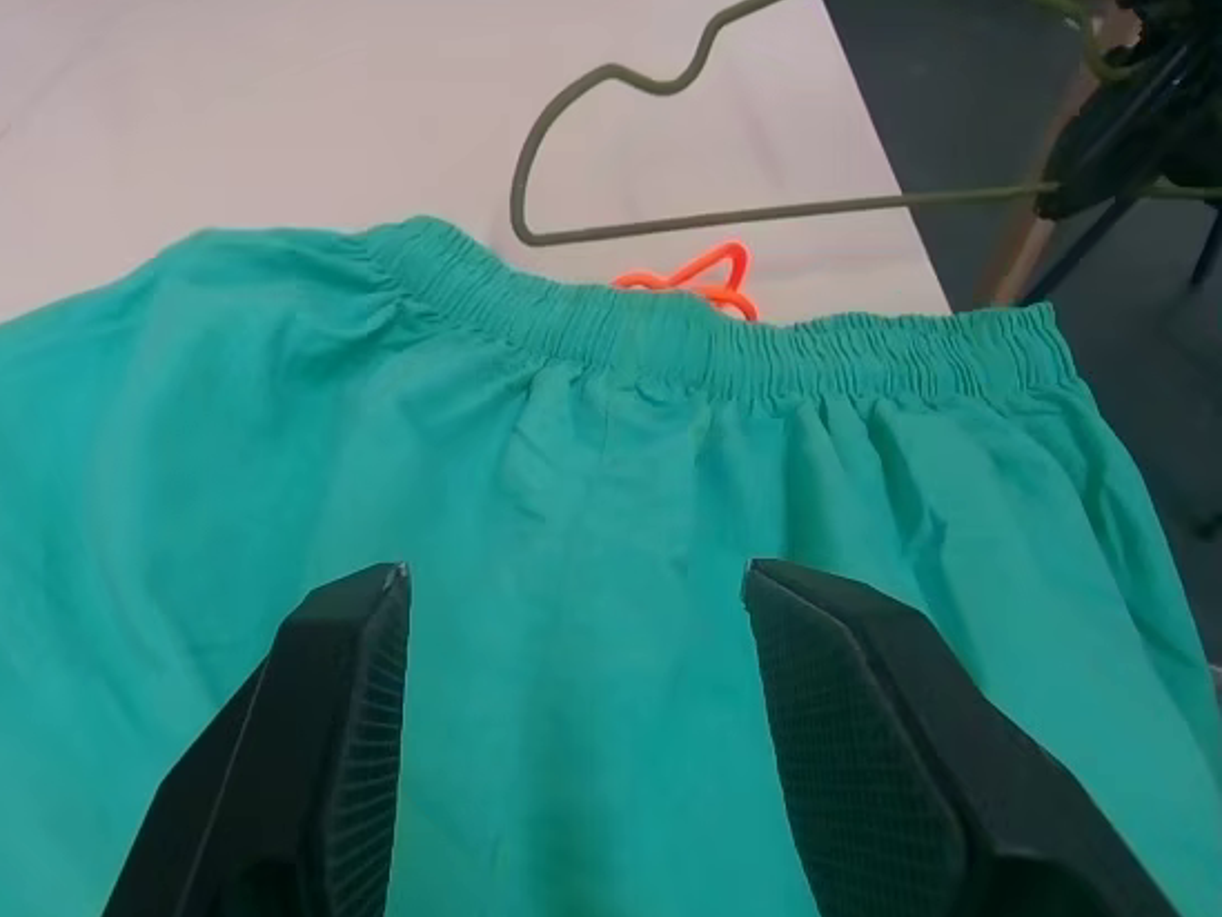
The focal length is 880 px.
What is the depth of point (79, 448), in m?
0.230
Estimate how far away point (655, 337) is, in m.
0.253
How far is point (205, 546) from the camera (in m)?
0.211
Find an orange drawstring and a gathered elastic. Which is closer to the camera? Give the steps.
Orange drawstring: pixel (728, 252), depth ~ 28.8 cm
Gathered elastic: pixel (655, 339), depth ~ 25.3 cm
Compare the depths: 25.3 < 28.8
Closer: gathered elastic
